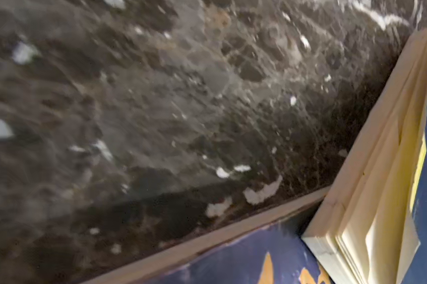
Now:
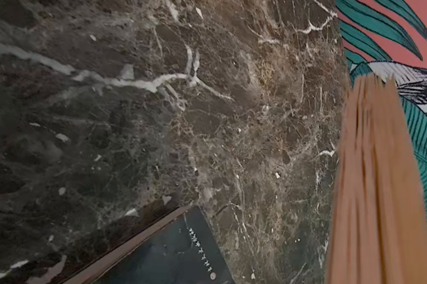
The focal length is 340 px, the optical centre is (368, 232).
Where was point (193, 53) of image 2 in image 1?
[418, 3]
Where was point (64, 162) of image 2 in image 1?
[301, 69]
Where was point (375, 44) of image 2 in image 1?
out of view
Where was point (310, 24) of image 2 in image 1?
out of view
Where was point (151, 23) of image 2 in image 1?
out of view
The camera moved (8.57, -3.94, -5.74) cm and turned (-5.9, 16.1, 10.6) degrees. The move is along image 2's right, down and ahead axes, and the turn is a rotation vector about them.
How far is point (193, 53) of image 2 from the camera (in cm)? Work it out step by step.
In image 1: (418, 3)
Lens distortion: small, but non-square pixels can throw off triangulation
Depth by eye ≈ 29.0 cm
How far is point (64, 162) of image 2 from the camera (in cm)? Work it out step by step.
In image 1: (301, 69)
Lens distortion: small, but non-square pixels can throw off triangulation
Depth by eye ≈ 19.5 cm
